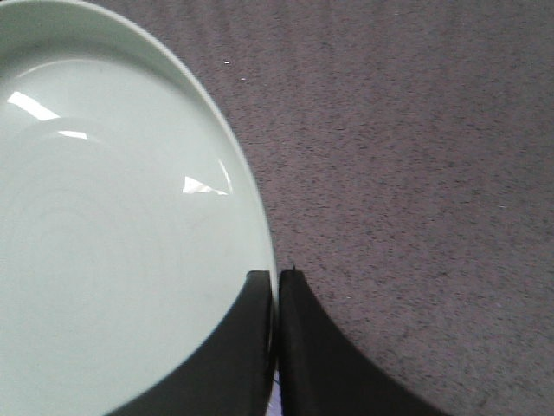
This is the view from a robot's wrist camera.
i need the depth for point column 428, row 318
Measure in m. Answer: about 0.354 m
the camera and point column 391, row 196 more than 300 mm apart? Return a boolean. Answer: true
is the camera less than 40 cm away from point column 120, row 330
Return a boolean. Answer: true
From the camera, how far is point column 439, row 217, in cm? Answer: about 41.1 cm
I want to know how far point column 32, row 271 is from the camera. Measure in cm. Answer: about 16.9 cm
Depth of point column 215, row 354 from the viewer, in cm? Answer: about 7.5 cm
